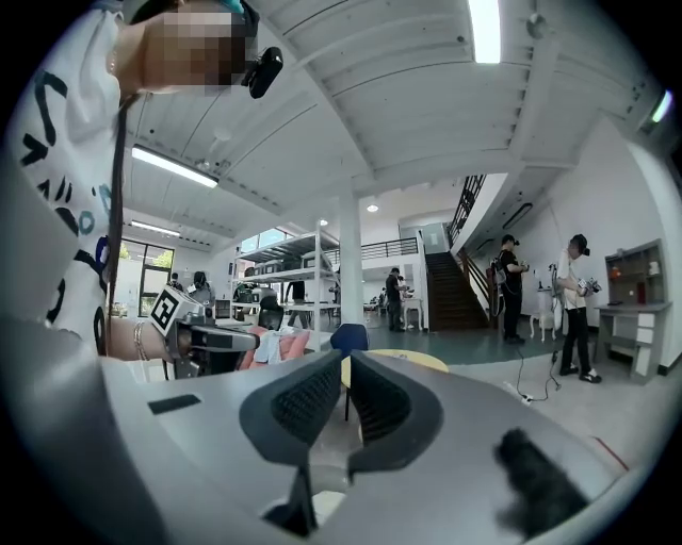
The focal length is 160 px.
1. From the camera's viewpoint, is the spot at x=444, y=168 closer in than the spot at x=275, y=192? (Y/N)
Y
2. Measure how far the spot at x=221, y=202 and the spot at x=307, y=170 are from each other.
about 1.94 metres
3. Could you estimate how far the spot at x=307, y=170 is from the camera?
about 2.11 metres
